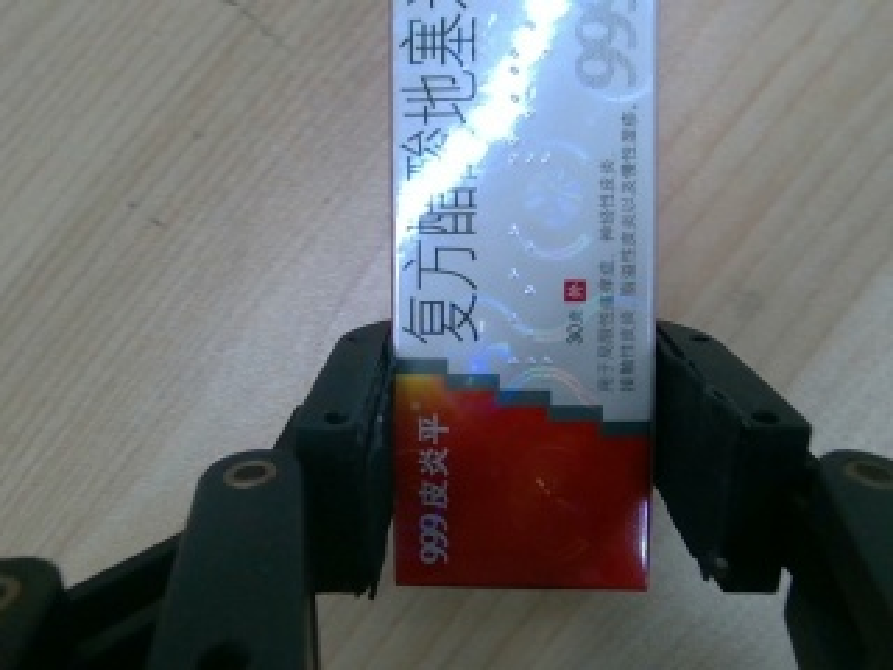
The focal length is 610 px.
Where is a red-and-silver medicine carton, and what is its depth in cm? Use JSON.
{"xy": [526, 73], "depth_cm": 7.7}
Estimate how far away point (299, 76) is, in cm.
11.5
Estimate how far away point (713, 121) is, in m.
0.110
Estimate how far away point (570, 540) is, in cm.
8.0
